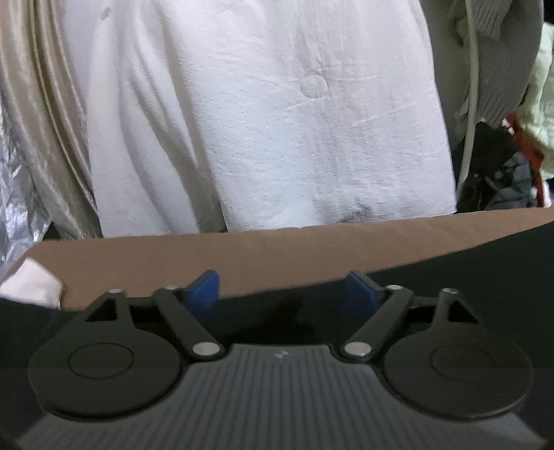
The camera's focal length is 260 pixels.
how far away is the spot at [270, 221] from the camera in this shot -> I'd estimate 46.6 cm.
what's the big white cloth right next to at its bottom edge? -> its bottom edge is next to a brown surface.
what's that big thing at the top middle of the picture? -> it's a white piece of fabric, hanging or draped with some folds in it.
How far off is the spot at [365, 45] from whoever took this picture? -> Looks like 34.2 cm.
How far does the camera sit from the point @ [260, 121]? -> I'd estimate 39.3 cm.
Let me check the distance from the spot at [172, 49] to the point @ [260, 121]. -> Roughly 20.6 cm.
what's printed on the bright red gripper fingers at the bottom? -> the gripper fingers at the bottom are black, not bright red, and i can't see any printing on them.
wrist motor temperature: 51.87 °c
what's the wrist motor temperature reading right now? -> the wrist motor is reading 51.87 °c.
